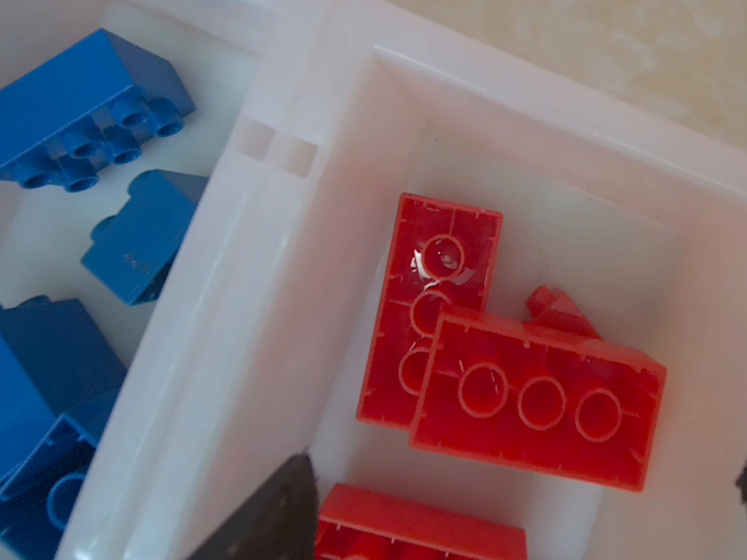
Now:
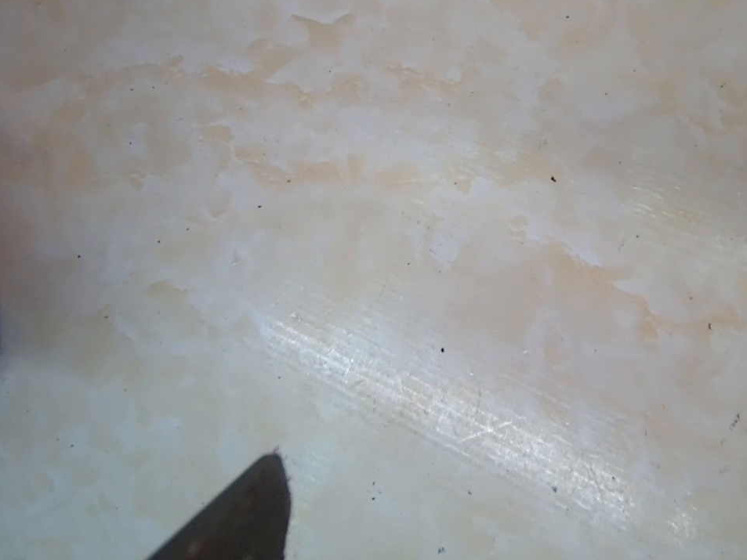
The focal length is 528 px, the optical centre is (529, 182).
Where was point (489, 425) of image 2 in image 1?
out of view
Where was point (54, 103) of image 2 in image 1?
out of view
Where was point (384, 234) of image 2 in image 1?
out of view
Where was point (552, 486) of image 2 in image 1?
out of view
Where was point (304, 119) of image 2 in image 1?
out of view
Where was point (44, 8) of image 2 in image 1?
out of view
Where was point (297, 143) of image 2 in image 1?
out of view
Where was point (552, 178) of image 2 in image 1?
out of view
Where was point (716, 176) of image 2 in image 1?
out of view
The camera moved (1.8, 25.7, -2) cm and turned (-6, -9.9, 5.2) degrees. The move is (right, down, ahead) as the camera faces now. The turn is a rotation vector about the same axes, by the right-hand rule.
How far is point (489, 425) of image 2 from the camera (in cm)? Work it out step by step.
In image 1: out of view, so can't triangulate
Depth ≈ 21.4 cm
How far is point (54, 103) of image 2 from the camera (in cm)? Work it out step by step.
In image 1: out of view, so can't triangulate
Depth ≈ 24.0 cm
